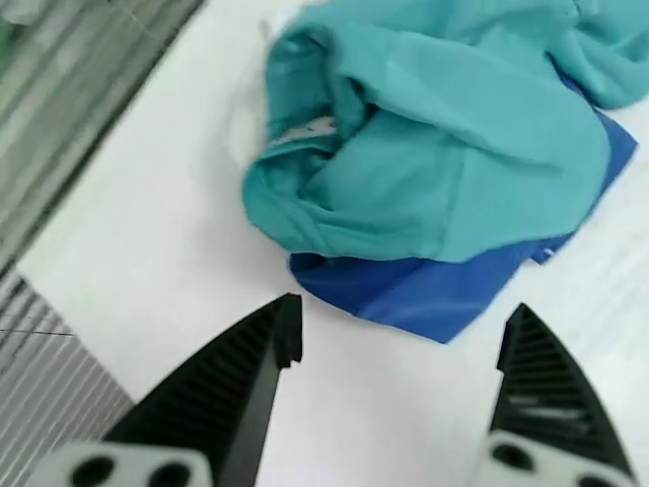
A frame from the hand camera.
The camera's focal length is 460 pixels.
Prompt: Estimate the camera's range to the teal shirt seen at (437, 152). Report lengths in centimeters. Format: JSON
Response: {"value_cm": 19.4}

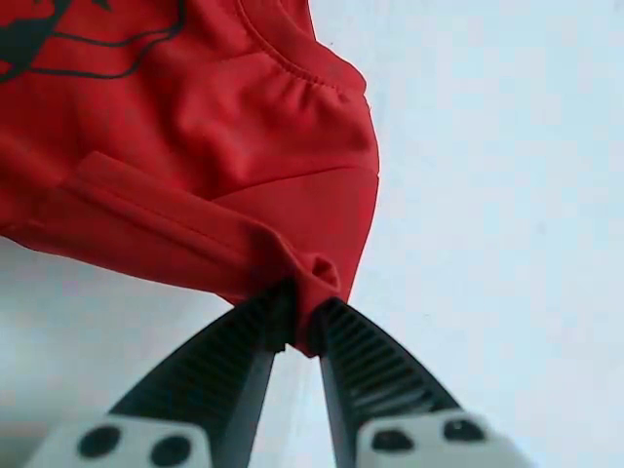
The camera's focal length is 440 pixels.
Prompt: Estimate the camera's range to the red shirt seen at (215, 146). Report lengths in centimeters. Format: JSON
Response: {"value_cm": 18.5}

